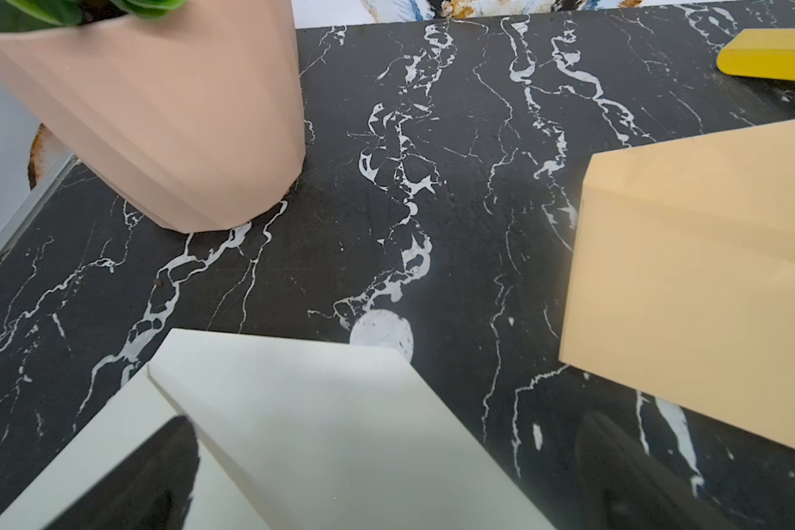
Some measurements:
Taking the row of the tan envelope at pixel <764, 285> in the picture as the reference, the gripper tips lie below it.
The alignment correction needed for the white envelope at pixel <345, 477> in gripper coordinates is 0.017 m to the left and 0.063 m down.
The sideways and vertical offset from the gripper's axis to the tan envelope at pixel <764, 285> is 0.177 m to the right and 0.023 m down.
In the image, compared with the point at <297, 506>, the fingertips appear higher.
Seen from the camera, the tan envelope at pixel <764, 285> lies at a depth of 0.184 m.
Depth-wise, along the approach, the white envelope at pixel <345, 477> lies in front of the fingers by 0.029 m.
